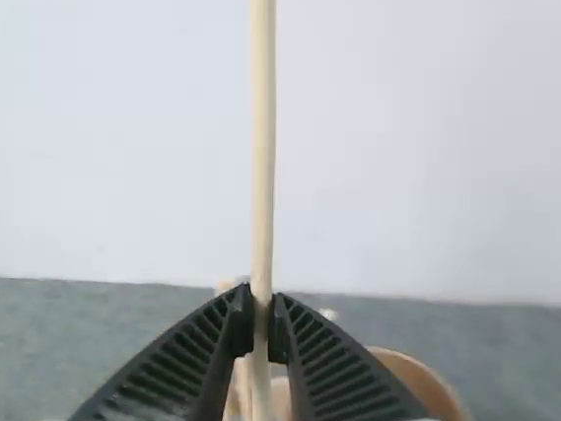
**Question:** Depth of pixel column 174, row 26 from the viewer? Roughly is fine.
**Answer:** Maybe 39 cm.

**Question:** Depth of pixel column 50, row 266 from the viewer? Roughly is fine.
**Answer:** Maybe 63 cm.

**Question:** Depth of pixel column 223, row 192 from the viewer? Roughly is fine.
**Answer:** Maybe 48 cm.

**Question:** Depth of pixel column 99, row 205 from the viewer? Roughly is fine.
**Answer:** Maybe 54 cm.

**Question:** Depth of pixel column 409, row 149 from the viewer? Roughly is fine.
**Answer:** Maybe 41 cm.

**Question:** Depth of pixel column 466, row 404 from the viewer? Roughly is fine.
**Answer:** Maybe 36 cm.

